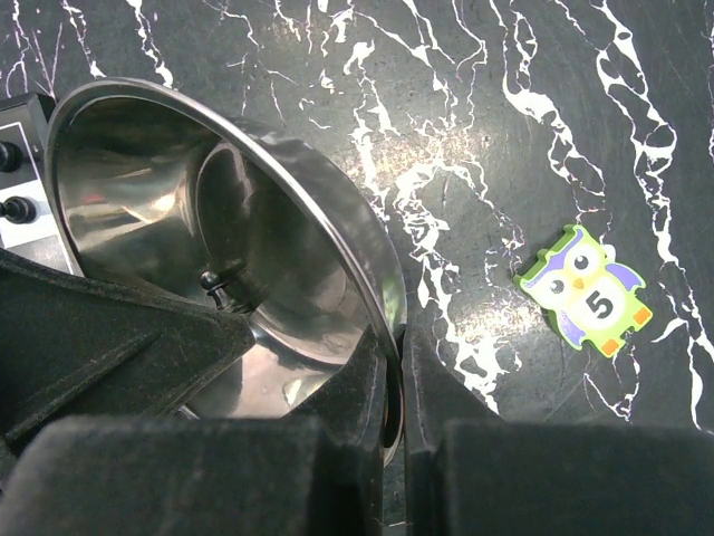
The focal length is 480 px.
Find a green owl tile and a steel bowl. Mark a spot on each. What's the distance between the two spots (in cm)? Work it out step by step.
Green owl tile: pixel (587, 288), depth ~ 27.1 cm
Steel bowl: pixel (263, 212), depth ~ 17.5 cm
Gap in the image plane ~ 15.7 cm
Depth gap = 27.1 - 17.5 = 9.6 cm
Total distance = sqrt(gap in the image plane**2 + depth gap**2) = sqrt(15.7**2 + 9.6**2) = 18.4 cm
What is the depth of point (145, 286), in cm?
18.8
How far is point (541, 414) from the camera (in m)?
0.298
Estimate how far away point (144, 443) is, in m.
0.032
